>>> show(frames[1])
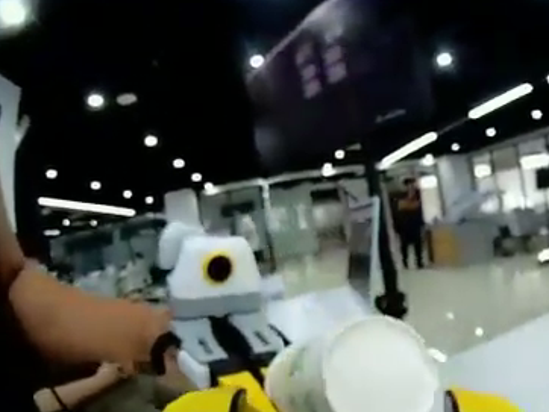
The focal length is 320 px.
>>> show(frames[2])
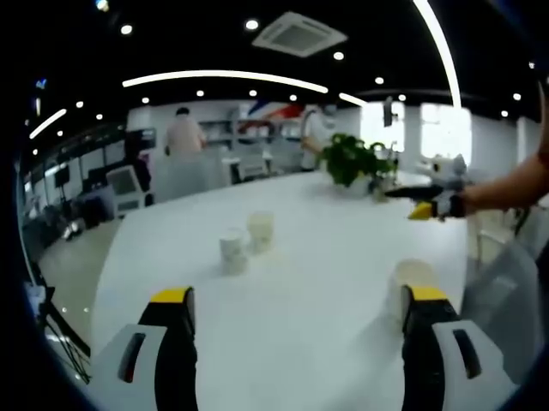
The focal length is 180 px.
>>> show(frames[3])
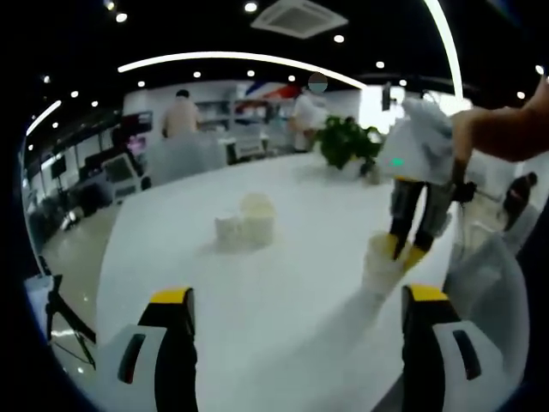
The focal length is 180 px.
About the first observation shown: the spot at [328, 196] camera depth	5664 millimetres
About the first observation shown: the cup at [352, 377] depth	119 millimetres
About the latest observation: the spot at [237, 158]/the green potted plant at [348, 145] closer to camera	the green potted plant at [348, 145]
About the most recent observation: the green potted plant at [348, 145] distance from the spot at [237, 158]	2418 millimetres
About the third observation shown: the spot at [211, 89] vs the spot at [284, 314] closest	the spot at [284, 314]
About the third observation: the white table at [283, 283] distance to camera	322 millimetres
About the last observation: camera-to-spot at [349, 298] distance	286 millimetres
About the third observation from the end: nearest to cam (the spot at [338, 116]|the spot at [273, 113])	the spot at [338, 116]
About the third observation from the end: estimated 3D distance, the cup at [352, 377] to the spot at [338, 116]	607 millimetres
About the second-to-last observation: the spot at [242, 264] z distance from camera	358 millimetres
